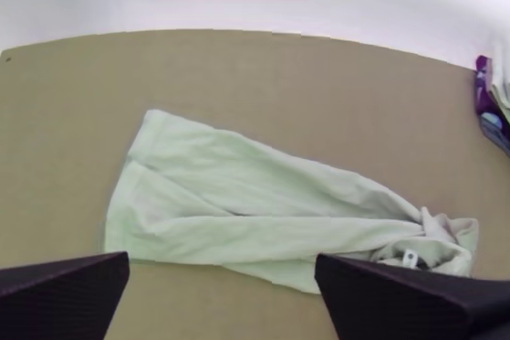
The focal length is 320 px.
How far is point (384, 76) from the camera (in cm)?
45.5
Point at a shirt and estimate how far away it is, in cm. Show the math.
Position in the image: (243, 193)
Opposite edges: (276, 283), (312, 160)
Size in the image = √((312 − 276)² + (283 − 160)²) = 128 px
True size ≈ 15.3 cm
Distance from the camera = focal length × true size ÷ size in the image = 320 × 15.3 ÷ 128 = 38.2 cm
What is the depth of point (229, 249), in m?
0.342
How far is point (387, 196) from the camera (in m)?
0.360
